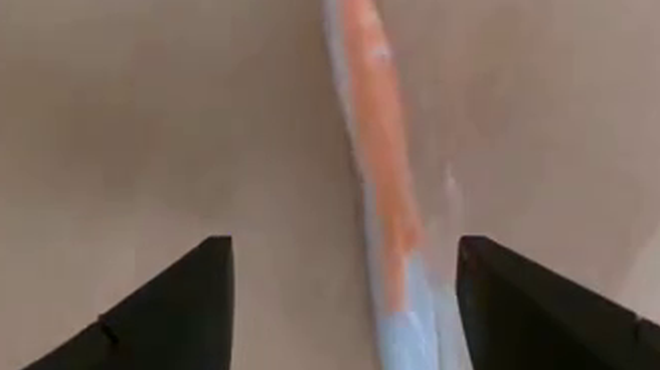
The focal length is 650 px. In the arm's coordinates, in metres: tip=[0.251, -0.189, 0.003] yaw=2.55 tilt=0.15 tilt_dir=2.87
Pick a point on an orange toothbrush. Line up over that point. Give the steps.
Orange toothbrush: at (375, 121)
Going straight down, the gripper lands at: (336, 226)
Error right in the image ~ 0.006 m
Error up in the image ~ 0.021 m
Image right, in the arm's axes = (cos(yaw), sin(yaw)) = (cos(2.55), sin(2.55)) = (-0.830, 0.558)
Image up, in the arm's axes = (-sin(yaw), cos(yaw)) = (-0.558, -0.830)
Move = error right * image right + error up * image up = 0.006 * (-0.830, 0.558) + 0.021 * (-0.558, -0.830) = (-0.017, -0.014) m
Goal = tip + move = (0.251, -0.189) + (-0.017, -0.014) = (0.234, -0.203) m
Length of the move = sqrt((-0.017)**2 + (-0.014)**2) = 0.022 m
Already lined up (within 0.02 m)? 0.022 >= 0.02, so no
